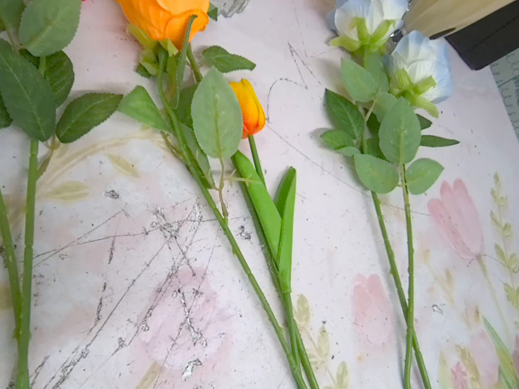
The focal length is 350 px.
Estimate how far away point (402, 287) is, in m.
0.355
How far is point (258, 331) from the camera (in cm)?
28.3
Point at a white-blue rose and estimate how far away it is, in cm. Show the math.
Position in the image: (370, 6)
Edge pixels: (330, 13), (403, 16)
Size in the image = √((403 − 330)² + (16 − 13)²) = 73 px
Physical size ≈ 7.5 cm
Depth = focal length × physical size ÷ size in the image = 350 × 7.5 ÷ 73 = 36.0 cm
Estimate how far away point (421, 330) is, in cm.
37.2
